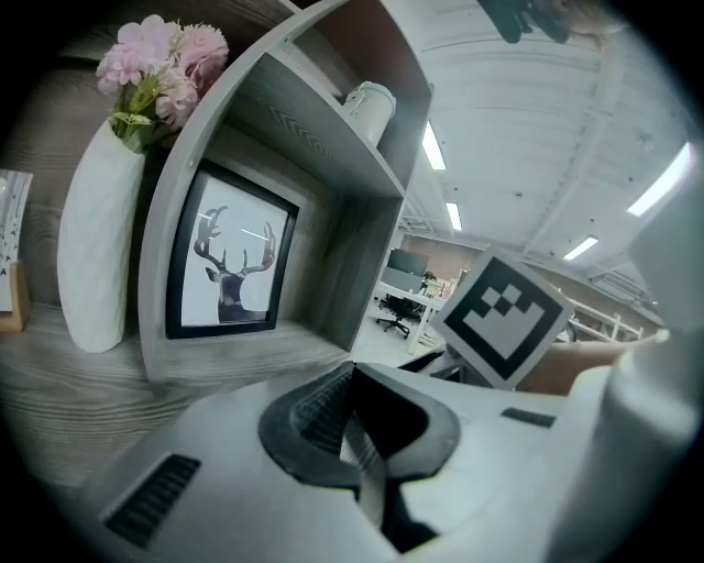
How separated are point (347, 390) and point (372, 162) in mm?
229

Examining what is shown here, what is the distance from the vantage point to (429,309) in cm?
196.0

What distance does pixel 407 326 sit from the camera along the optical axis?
312.1cm

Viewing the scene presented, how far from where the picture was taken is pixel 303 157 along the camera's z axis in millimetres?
202

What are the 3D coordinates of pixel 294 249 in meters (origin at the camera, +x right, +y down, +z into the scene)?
(-0.095, -0.057, 0.274)

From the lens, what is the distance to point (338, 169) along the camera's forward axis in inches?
8.43

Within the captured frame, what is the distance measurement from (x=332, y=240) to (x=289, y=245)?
0.095m

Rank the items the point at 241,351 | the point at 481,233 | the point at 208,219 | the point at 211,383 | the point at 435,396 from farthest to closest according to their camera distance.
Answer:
1. the point at 481,233
2. the point at 241,351
3. the point at 208,219
4. the point at 211,383
5. the point at 435,396

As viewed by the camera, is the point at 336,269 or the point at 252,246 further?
the point at 336,269

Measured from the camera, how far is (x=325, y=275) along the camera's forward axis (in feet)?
1.040

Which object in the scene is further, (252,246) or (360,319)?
(360,319)

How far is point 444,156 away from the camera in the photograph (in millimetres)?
1921

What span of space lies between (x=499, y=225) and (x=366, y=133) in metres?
4.380

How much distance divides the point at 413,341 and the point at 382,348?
44.6 cm

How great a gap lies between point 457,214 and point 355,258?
3531mm

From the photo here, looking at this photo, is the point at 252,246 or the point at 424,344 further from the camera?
the point at 424,344

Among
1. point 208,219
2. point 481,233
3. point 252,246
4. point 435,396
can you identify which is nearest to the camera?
point 435,396

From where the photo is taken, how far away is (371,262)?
261 millimetres

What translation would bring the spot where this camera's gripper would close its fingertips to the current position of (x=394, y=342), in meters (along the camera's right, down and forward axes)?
(0.641, 0.831, 2.186)

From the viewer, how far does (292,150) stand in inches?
7.29

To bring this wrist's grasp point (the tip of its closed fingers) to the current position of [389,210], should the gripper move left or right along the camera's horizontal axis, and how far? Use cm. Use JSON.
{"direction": "right", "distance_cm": 5.6}

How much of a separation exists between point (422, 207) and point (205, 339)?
4.411 metres

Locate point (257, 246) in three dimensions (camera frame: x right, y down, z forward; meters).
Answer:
(-0.125, -0.048, 0.208)

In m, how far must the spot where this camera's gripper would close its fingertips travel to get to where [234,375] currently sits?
0.131

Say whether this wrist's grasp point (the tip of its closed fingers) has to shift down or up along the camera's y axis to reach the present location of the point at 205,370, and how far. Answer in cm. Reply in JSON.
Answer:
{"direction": "down", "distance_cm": 3.3}

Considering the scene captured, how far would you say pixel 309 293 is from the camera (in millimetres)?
322

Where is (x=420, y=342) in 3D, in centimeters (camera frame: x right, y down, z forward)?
(95.3, 81.5, 205.9)
